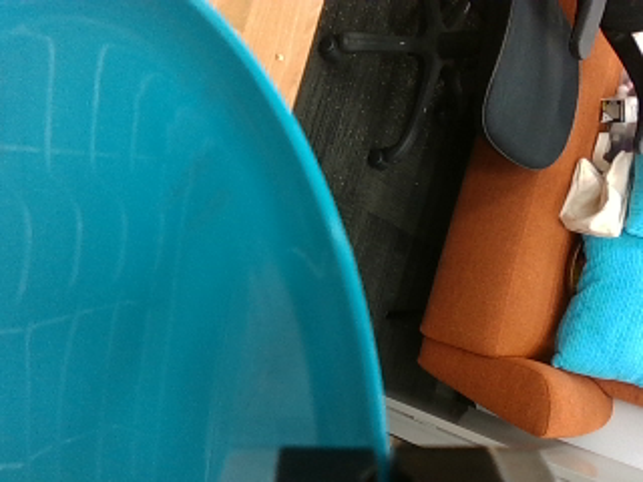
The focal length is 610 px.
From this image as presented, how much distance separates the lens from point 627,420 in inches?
81.57

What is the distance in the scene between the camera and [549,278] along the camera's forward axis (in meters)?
1.807

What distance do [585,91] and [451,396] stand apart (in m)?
1.204

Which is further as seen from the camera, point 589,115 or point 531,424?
point 589,115

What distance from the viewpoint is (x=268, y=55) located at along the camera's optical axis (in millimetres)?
449

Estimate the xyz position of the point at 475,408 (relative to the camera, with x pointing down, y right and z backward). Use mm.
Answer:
(643, 545, -2351)

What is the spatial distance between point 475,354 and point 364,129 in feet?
2.298

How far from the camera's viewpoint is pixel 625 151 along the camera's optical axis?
1.806 m

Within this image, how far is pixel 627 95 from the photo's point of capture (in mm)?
1863

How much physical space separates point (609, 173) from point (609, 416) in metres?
0.862

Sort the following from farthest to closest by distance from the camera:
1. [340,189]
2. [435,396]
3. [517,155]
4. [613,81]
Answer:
1. [435,396]
2. [613,81]
3. [340,189]
4. [517,155]

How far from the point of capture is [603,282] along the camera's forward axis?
177.8 cm

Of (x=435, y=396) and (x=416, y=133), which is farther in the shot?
(x=435, y=396)

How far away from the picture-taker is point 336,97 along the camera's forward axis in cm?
160.8

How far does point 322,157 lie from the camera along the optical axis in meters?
1.606

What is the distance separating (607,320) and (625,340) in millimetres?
77

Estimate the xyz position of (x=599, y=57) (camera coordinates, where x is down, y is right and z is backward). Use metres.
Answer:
(-0.535, 0.784, -1.813)

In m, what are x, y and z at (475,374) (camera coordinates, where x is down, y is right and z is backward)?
(0.375, 0.399, -1.716)

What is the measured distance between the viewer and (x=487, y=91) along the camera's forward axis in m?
1.327

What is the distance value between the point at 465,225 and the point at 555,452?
79.9 cm

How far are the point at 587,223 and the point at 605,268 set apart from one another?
0.153 meters

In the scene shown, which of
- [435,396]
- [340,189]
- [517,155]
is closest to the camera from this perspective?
[517,155]

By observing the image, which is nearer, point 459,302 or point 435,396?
point 459,302
